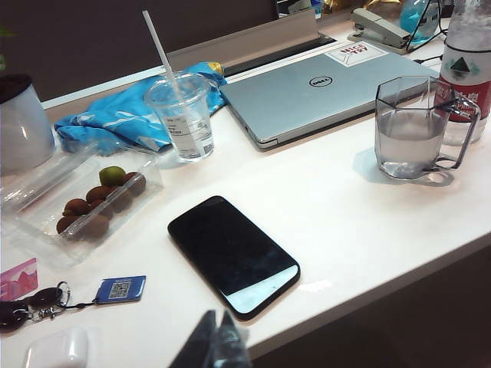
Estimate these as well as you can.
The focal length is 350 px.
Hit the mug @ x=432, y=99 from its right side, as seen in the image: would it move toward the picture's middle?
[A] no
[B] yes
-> [B]
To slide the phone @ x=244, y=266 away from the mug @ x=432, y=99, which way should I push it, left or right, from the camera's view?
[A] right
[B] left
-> [B]
